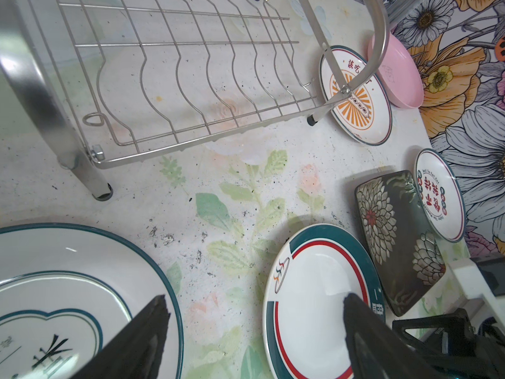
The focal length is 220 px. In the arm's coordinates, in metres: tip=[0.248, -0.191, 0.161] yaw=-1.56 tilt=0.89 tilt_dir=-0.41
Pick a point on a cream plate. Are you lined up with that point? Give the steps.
Cream plate: pixel (54, 284)
Where the gripper would land, going straight down: (188, 283)
Gap right in the image ≈ -0.105 m
Gap up in the image ≈ 0.003 m
Image right, in the arm's axes = (cos(yaw), sin(yaw)) = (cos(-1.56), sin(-1.56)) = (0.011, -1.000)
Image up, in the arm's axes = (-sin(yaw), cos(yaw)) = (1.000, 0.011)
Move = gap right * image right + gap up * image up = -0.105 * (0.011, -1.000) + 0.003 * (1.000, 0.011) = (0.002, 0.105) m
New position = tip + move = (0.248, -0.191) + (0.002, 0.105) = (0.250, -0.086) m
Distance to move = sqrt(0.002^2 + 0.105^2) = 0.105 m
Lined up (within 0.02 m)? 0.105 >= 0.02, so no
